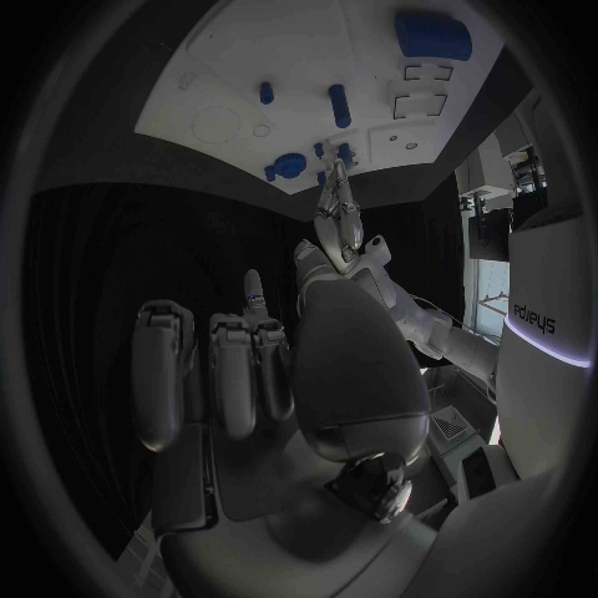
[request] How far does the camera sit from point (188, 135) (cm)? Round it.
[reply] Estimated at 15 centimetres.
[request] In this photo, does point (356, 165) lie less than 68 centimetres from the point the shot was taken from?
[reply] yes
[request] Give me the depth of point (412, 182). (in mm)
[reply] Close to 389 millimetres.
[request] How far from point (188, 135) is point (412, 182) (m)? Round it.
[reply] Roughly 0.56 metres.
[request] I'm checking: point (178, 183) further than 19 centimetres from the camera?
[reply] yes
